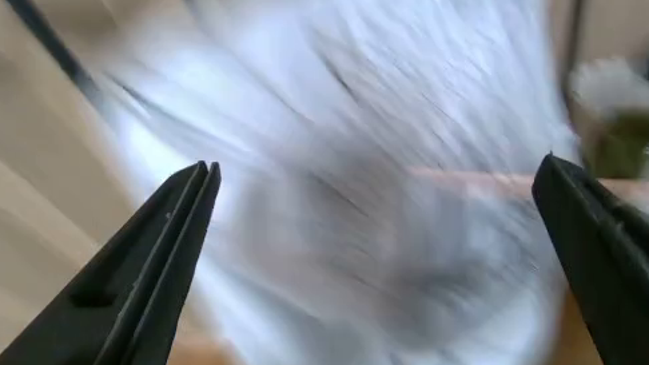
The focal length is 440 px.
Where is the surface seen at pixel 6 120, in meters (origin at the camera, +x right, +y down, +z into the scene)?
(-0.522, -0.101, 0.733)

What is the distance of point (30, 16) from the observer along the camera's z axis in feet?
1.509

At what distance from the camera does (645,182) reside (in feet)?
2.622

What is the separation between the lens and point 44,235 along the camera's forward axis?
917mm

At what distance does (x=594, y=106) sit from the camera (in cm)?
93.4

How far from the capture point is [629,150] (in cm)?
74.4

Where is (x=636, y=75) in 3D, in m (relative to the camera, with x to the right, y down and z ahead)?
(0.718, -0.247, 0.964)

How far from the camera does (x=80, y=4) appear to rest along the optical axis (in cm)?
69.1

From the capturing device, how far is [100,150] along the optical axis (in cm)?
82.1

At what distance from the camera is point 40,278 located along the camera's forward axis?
97.5cm

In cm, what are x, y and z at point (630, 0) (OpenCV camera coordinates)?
(78.0, -46.3, 106.9)

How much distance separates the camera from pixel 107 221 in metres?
0.928
